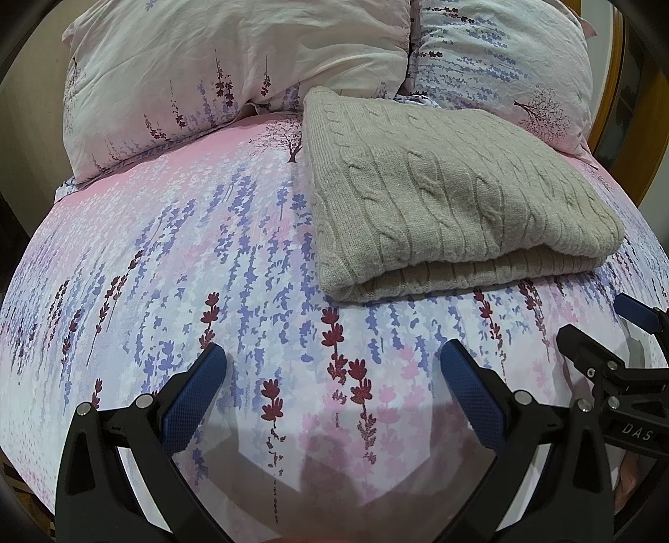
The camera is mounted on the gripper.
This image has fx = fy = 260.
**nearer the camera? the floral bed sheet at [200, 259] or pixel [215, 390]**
pixel [215, 390]

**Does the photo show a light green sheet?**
no

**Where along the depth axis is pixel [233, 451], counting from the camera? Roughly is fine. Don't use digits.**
three inches

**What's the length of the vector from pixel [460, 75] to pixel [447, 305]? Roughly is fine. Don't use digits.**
thirteen inches

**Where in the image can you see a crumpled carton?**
crumpled carton not found

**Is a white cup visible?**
no

